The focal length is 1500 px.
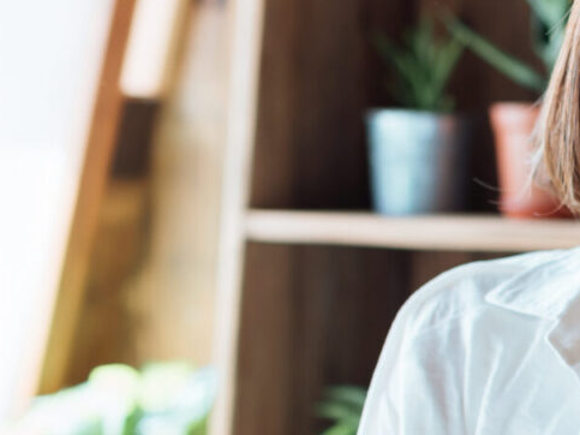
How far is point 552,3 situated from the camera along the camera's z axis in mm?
1962

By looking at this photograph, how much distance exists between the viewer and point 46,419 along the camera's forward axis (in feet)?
7.95

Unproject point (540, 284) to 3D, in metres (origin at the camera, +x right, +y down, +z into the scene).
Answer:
(0.21, 0.06, 1.23)

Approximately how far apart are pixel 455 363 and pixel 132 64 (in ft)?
5.02

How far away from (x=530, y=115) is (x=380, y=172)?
238 millimetres

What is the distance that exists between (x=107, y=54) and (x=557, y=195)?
1.44 m

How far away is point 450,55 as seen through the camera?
2077 millimetres

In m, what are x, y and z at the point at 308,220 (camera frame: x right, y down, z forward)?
(0.03, 0.00, 1.98)

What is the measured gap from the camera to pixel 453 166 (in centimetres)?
201

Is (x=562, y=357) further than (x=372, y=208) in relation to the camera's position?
No

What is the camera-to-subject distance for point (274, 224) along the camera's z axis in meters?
2.00

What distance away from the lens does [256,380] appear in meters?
2.08

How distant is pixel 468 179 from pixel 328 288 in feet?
0.82

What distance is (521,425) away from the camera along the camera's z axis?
3.84ft

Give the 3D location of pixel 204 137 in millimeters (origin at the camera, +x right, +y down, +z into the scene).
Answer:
(-142, -137, 2624)

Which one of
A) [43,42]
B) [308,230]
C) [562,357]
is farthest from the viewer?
[43,42]

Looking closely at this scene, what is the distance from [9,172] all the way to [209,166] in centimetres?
33

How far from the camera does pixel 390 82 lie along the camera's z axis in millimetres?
2184

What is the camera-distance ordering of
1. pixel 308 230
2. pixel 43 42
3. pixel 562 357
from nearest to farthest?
pixel 562 357
pixel 308 230
pixel 43 42

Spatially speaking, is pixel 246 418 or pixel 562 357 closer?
pixel 562 357

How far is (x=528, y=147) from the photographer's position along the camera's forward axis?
1.72 metres

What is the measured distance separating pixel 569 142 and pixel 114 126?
1.56m

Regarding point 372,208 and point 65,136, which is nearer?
point 372,208
